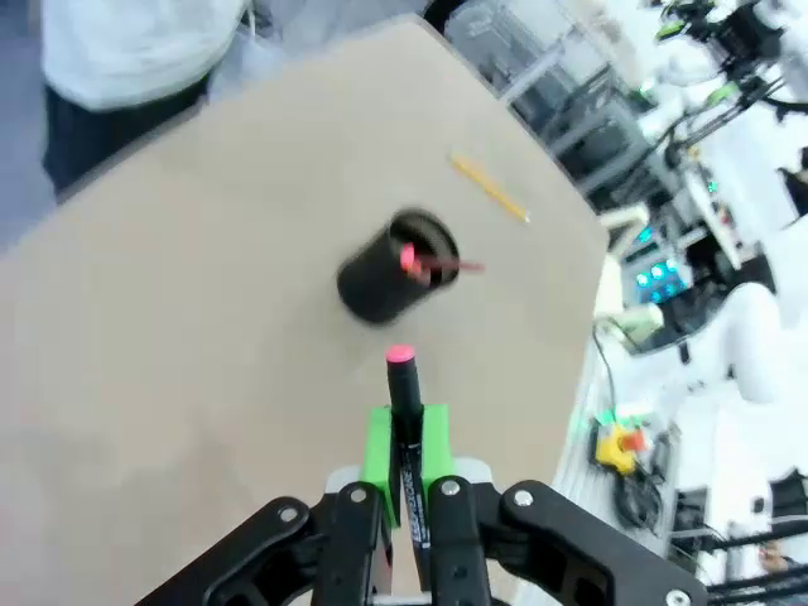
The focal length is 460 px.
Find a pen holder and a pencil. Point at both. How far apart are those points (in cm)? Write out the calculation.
Pen holder: at (376, 289), depth ~ 42.7 cm
Pencil: at (461, 163), depth ~ 67.2 cm
Difference in the image plane ~ 23.5 cm
Depth difference = 67.2 - 42.7 = 24.5 cm
Total distance = sqrt(difference in the image plane**2 + depth difference**2) = sqrt(23.5**2 + 24.5**2) = 33.9 cm
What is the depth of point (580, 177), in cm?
262.1
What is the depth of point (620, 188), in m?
2.553
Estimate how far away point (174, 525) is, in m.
0.300
